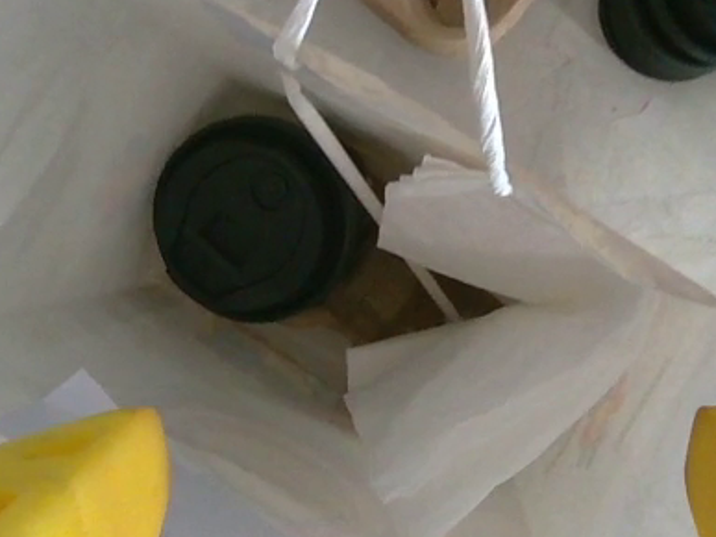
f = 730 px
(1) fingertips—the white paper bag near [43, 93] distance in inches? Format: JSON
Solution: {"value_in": 7.1}
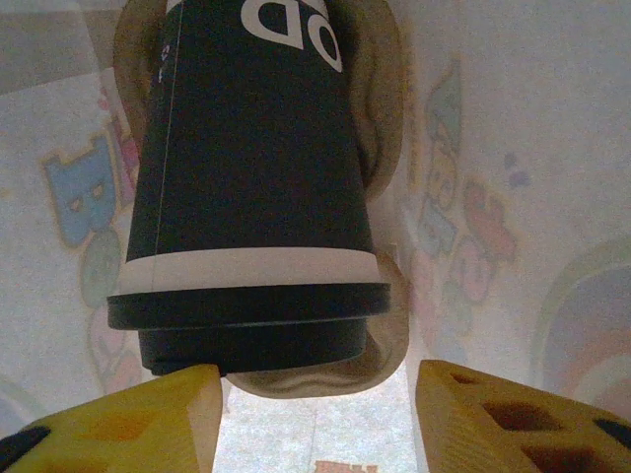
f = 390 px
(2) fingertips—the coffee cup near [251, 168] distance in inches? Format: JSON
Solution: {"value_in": 2.2}
